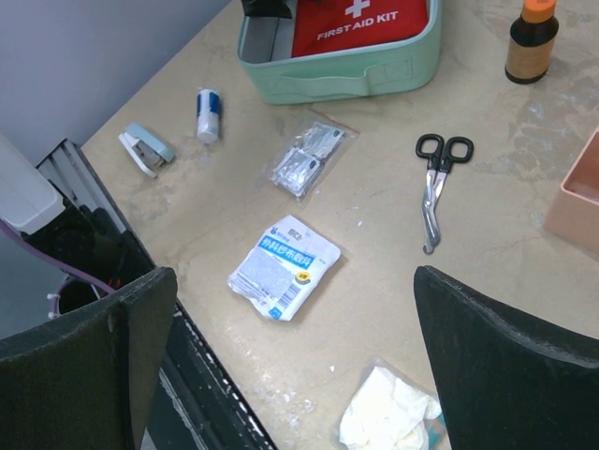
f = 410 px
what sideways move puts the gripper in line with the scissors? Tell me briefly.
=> Roughly 16.7 cm to the right.
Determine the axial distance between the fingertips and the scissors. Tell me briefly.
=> About 27.8 cm along the axis.
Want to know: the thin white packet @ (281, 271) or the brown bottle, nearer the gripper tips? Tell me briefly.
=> the thin white packet
